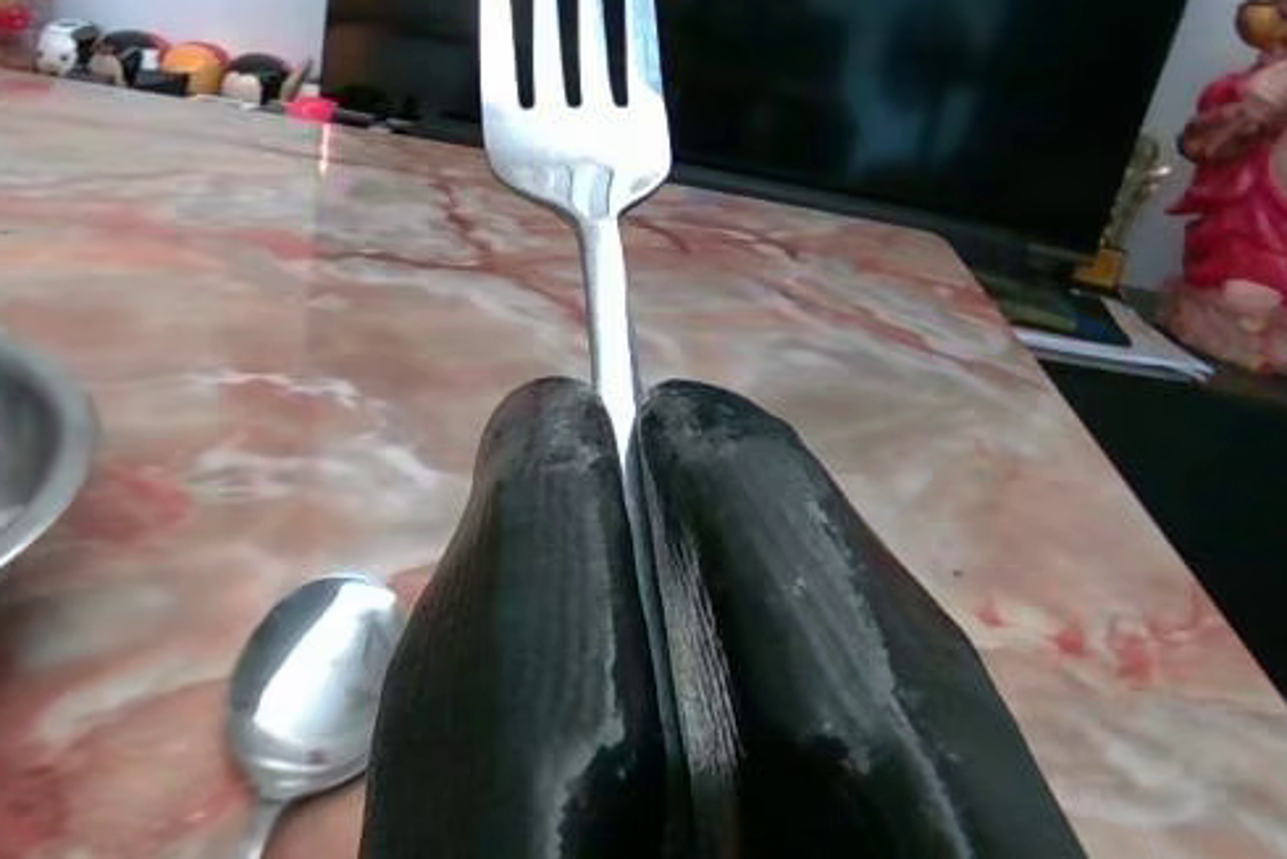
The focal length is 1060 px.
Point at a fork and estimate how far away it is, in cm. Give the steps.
Position in the image: (592, 158)
Endpoints: (488, 162), (669, 150)
Span in the image = √((669 − 488)² + (162 − 150)²) = 181 px
Physical span ≈ 2.2 cm
Depth = focal length × physical span / span in the image = 1060 × 2.2 / 181 = 12.9 cm
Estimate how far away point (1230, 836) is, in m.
0.252
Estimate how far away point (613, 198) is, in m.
0.123
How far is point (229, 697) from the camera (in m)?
0.237
